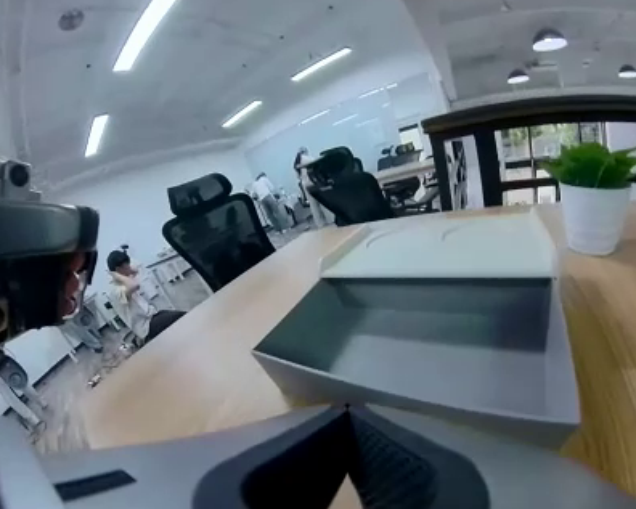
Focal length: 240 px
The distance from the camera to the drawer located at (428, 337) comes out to 22 centimeters.
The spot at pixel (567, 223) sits 26 centimeters from the camera.
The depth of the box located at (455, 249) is 23 centimeters.
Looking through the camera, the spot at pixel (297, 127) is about 542 centimeters away.
